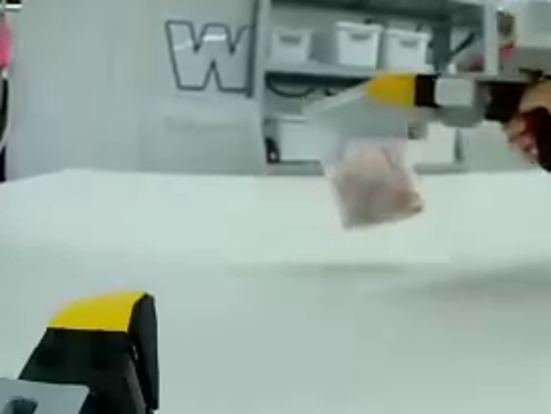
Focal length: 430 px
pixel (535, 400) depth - 15cm
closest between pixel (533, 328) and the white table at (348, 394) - the white table at (348, 394)
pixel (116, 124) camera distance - 253cm
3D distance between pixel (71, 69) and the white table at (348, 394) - 280cm
